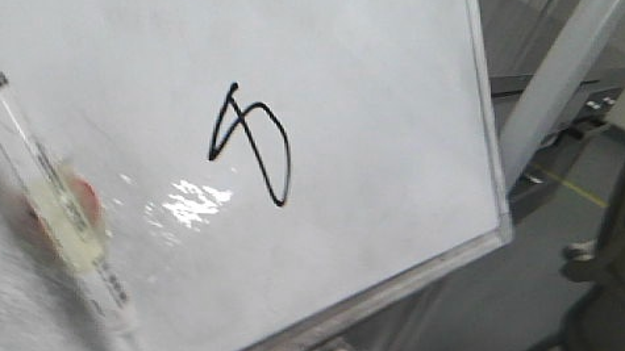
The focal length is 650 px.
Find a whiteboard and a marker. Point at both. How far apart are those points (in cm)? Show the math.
Whiteboard: pixel (120, 34), depth ≈ 30.9 cm
Marker: pixel (46, 189), depth ≈ 25.2 cm
Offset across the image ≈ 7.8 cm
Depth offset = 30.9 - 25.2 = 5.7 cm
Straight-line distance = sqrt(offset across the image^2 + depth offset^2) = sqrt(7.8^2 + 5.7^2) = 9.7 cm
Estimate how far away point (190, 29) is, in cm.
34.4
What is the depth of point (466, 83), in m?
0.607
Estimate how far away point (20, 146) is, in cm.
24.4
